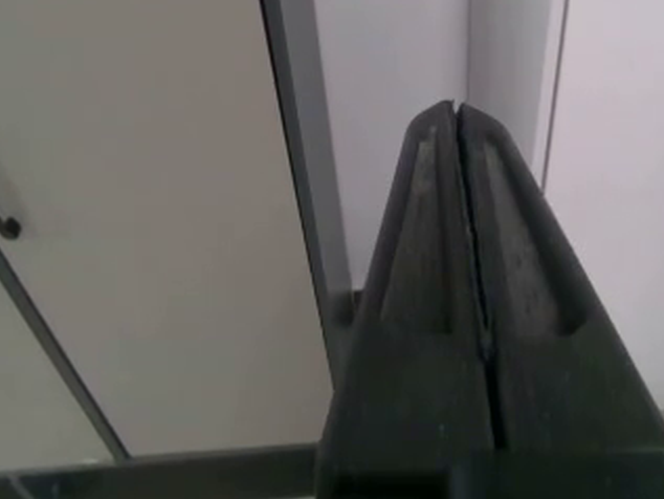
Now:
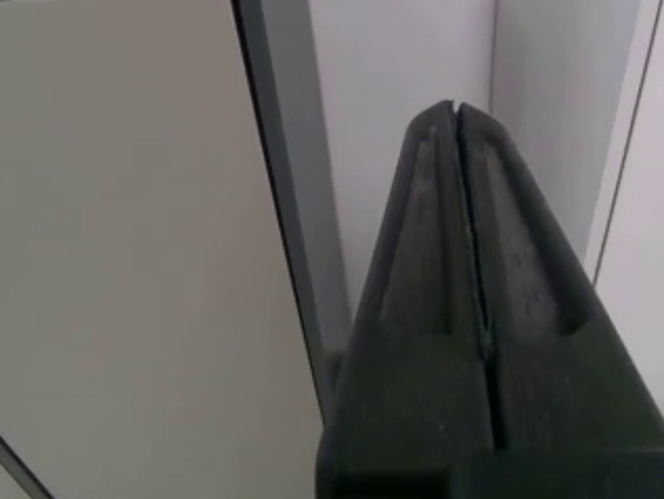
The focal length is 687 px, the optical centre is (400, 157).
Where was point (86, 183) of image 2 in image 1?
[126, 74]
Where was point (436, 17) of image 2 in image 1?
out of view
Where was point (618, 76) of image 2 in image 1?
out of view
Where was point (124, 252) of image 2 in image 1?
[154, 139]
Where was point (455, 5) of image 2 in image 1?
out of view
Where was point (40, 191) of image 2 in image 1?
[89, 81]
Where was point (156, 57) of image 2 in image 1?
out of view
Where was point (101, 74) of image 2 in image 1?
out of view
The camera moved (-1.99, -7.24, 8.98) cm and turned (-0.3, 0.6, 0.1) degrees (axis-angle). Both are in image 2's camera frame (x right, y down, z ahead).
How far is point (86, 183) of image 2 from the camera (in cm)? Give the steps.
Match in image 1: (126, 74)
Lens distortion: small
Corrected for the turn = (126, 74) rotated by (0.3, -0.6, -0.1) degrees = (117, 70)
Disparity in y = 70 - 183 = -113 px
Pixels from centre = 70 - 157 = -87 px
Depth = (focal length * move down - pixels from centre * move ahead) / disparity = (687 * (-7.24) - (-87) * 8.98) / (-113) = (-4973.88 - (-781.26)) / (-113) = -4192.62 / (-113) = 37.1 cm
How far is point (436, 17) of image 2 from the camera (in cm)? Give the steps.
Match in image 1: out of view, so can't triangulate
Depth by eye ≈ 62.6 cm
